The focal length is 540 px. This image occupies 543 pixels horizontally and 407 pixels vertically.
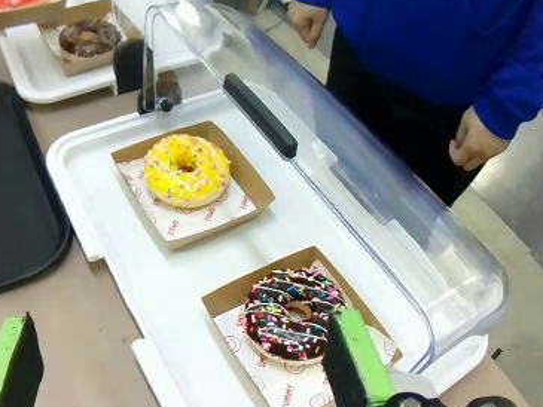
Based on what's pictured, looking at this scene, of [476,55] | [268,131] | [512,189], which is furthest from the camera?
[512,189]

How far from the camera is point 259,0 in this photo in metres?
2.696

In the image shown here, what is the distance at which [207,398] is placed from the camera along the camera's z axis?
44.3cm

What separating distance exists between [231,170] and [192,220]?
0.267 feet

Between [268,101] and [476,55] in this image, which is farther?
[476,55]

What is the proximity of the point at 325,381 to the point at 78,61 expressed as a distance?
20.59 inches

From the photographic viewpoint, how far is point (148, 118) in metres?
0.635

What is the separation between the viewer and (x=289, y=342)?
455 millimetres

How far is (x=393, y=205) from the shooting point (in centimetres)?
41.7

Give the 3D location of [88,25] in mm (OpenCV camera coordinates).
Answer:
(-272, -264, 742)

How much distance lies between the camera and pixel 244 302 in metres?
0.503

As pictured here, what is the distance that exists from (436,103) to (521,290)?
1046 mm

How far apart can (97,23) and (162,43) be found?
0.475 ft

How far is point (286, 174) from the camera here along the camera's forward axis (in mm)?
626

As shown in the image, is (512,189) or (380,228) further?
(512,189)

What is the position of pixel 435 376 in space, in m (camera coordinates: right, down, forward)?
(0.150, 0.159, 0.462)

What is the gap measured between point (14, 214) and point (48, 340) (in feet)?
0.530

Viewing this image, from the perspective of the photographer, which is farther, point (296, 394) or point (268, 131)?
point (296, 394)

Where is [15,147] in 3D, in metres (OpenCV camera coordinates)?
(-0.312, -0.065, 0.606)

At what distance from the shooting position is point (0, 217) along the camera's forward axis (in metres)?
0.536

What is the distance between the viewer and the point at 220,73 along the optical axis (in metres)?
0.491

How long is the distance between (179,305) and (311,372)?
13.8 cm

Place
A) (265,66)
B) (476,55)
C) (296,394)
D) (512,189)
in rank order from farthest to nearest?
1. (512,189)
2. (476,55)
3. (265,66)
4. (296,394)
